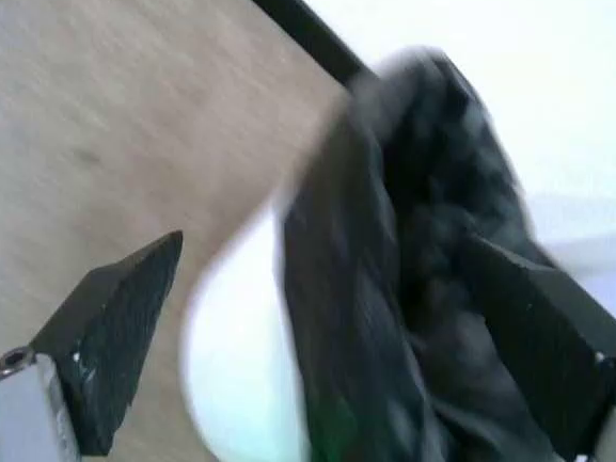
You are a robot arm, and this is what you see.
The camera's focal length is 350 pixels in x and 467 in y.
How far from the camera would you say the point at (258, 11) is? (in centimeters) Depth: 56.4 cm.
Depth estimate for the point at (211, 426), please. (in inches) Estimated at 14.4 in.
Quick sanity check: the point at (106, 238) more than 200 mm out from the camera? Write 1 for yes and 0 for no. 1
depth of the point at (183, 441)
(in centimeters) 35.3 cm, roughly.
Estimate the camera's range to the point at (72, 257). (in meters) Its depth is about 0.331 m.
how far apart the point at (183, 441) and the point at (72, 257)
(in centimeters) Somewhere around 18.1 cm.
